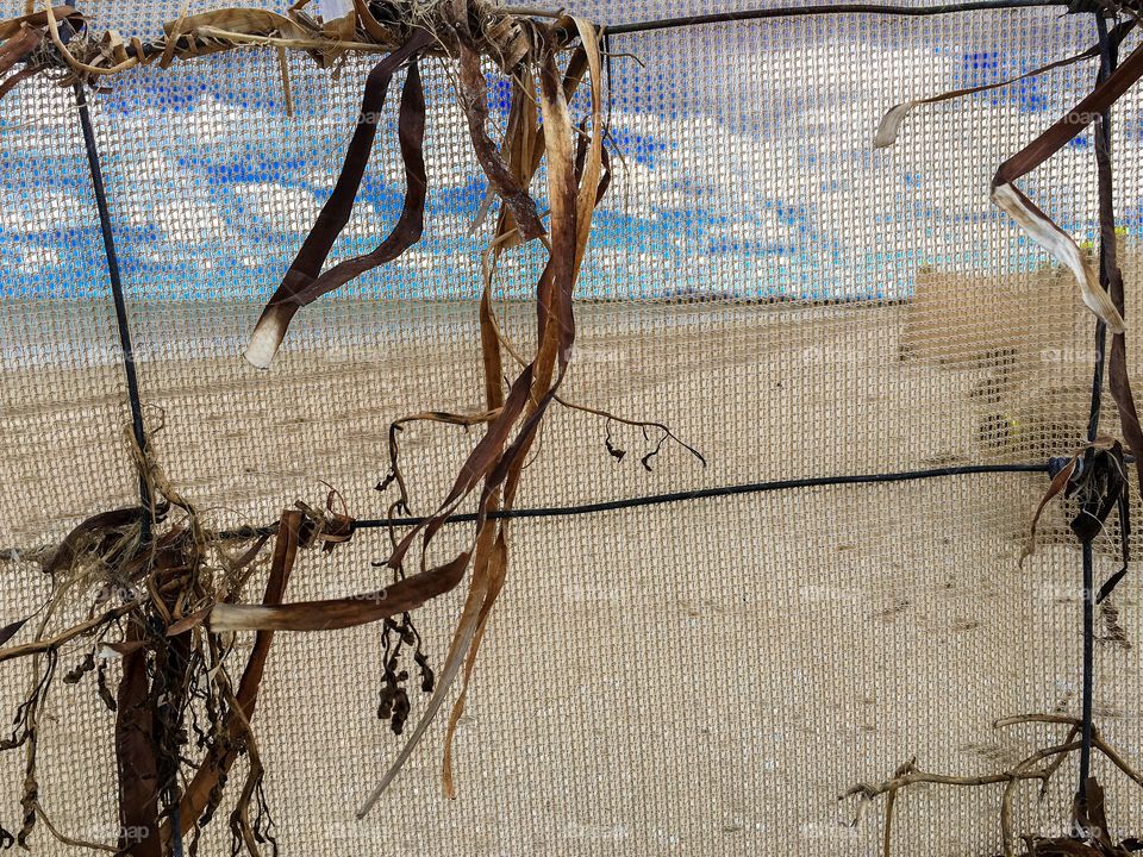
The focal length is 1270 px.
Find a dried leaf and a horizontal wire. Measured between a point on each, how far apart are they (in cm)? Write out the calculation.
Dried leaf: at (338, 208), depth ≈ 35.9 cm
Horizontal wire: at (706, 492), depth ≈ 43.4 cm
Difference in the image plane ≈ 14.0 cm
Depth difference = 43.4 - 35.9 = 7.5 cm
Distance = √(difference in the image plane² + depth difference²) = √(14.0² + 7.5²) = 15.9 cm
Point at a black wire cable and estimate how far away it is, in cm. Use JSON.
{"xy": [1094, 429], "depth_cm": 42.7}
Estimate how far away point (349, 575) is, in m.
0.430
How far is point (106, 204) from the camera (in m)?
0.398
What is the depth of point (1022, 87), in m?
0.418
